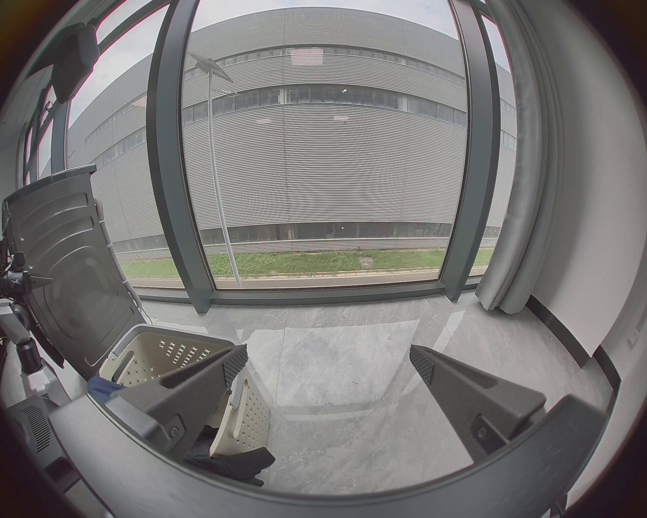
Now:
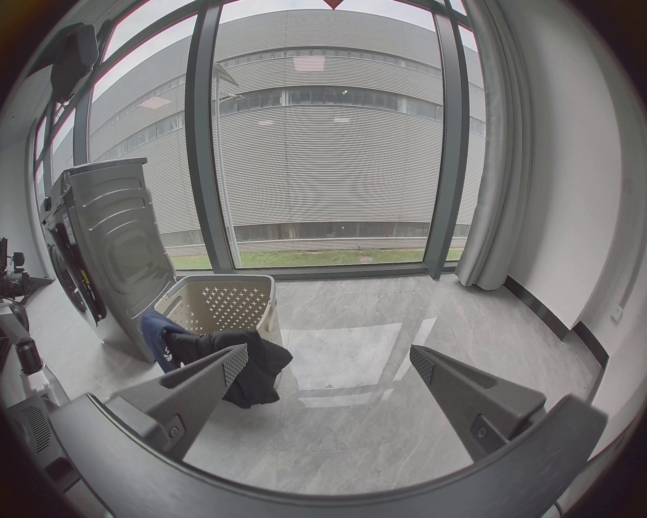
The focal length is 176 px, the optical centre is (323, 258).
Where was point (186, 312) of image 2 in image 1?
[143, 369]
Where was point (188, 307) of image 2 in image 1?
[145, 362]
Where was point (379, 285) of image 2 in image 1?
[390, 311]
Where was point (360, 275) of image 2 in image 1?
[366, 298]
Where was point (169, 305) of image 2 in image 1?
[118, 365]
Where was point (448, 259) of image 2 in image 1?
[467, 276]
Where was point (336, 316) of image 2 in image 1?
[337, 361]
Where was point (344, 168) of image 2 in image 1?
[349, 165]
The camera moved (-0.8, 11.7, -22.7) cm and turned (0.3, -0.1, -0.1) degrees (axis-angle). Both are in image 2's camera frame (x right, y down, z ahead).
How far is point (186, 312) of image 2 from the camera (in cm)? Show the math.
Match in image 1: (143, 369)
Lens distortion: too large to triangulate
Estimated depth ≈ 52.8 cm
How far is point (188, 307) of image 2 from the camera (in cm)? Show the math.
Match in image 1: (145, 362)
Lens distortion: too large to triangulate
Estimated depth ≈ 54.2 cm
